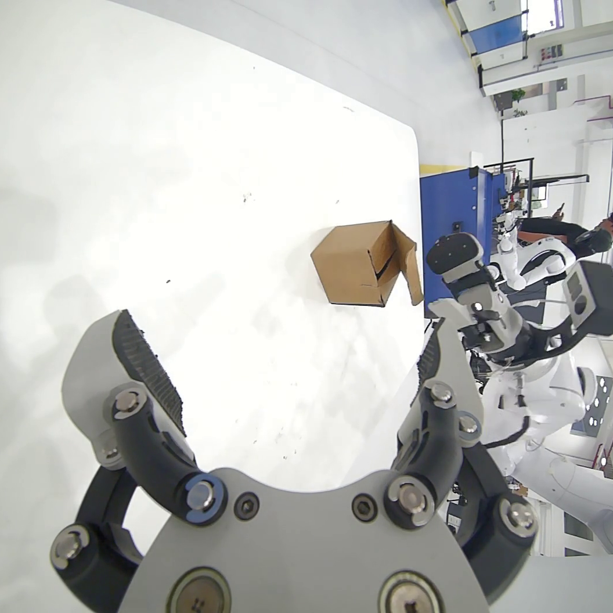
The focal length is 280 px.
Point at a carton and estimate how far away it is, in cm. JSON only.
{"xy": [351, 266], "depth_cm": 33.4}
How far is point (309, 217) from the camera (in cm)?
35.0
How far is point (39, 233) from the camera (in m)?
0.148
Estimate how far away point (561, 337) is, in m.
0.282
